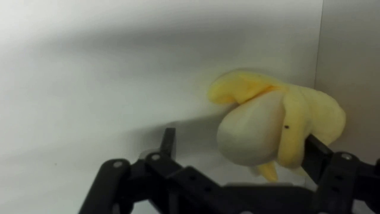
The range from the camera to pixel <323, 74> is 20 cm.
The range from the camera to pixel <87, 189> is 17 cm.
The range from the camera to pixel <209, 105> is 18 cm.
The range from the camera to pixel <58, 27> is 13 cm.
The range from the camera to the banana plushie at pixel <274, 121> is 15 cm.
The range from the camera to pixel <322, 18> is 19 cm.
